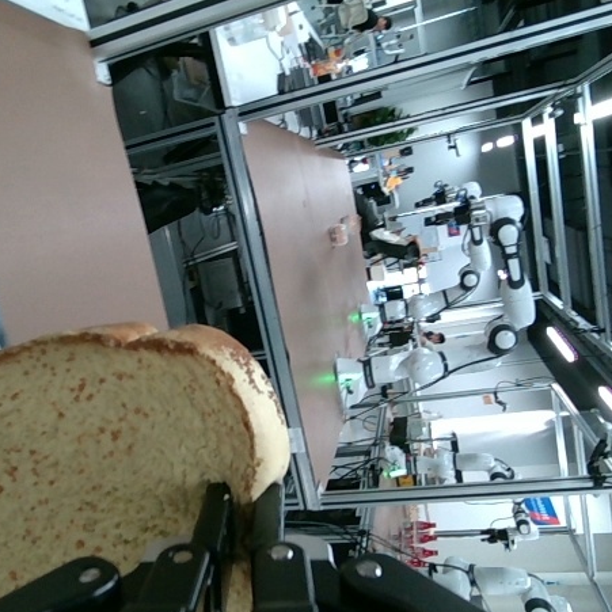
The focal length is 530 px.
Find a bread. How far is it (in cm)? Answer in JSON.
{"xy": [53, 449], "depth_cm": 16.6}
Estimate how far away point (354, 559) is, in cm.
11.2
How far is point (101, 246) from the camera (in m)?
0.715
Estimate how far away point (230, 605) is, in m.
0.143
